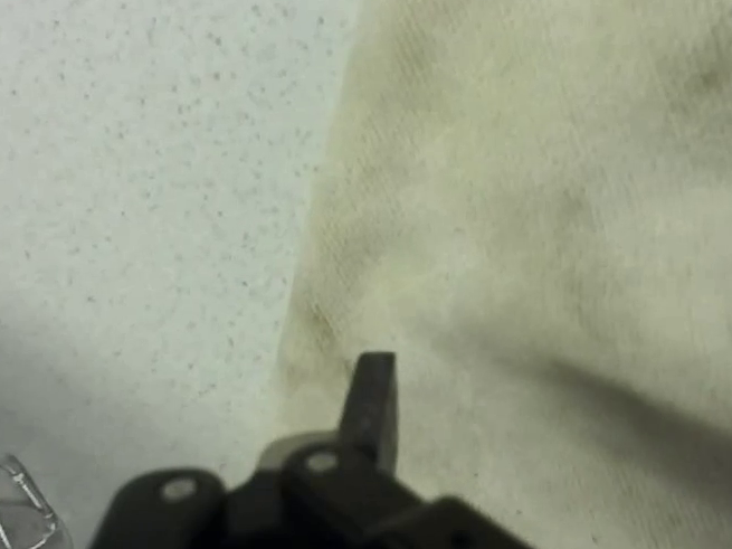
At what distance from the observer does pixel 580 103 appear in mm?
176

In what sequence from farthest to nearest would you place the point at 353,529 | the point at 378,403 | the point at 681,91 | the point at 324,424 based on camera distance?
the point at 324,424 > the point at 681,91 > the point at 378,403 > the point at 353,529

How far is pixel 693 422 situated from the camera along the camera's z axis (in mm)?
179

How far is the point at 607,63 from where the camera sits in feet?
0.557

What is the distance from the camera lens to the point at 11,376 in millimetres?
411

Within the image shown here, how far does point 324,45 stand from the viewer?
8.62 inches

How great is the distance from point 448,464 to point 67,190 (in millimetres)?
182

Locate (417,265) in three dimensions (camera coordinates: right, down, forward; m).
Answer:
(0.014, -0.002, 0.223)

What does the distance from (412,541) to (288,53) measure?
16.6cm

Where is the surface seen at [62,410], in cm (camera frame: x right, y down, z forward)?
(-13.7, 6.2, 39.1)

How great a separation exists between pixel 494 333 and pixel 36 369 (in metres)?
0.258

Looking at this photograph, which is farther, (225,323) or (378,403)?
(225,323)

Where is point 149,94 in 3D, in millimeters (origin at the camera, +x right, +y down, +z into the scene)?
(-69, -58, 273)

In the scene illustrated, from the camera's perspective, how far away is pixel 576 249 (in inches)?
7.46

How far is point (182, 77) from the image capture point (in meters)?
0.260

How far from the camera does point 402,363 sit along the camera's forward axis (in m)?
0.236

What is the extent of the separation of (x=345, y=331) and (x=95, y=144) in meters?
0.122

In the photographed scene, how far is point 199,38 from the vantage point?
24.9 centimetres

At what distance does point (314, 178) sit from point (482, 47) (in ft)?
0.218

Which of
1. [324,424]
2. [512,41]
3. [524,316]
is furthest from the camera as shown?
[324,424]

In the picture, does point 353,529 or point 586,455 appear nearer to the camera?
point 353,529

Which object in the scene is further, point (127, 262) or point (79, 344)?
point (79, 344)

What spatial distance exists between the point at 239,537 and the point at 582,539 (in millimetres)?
130
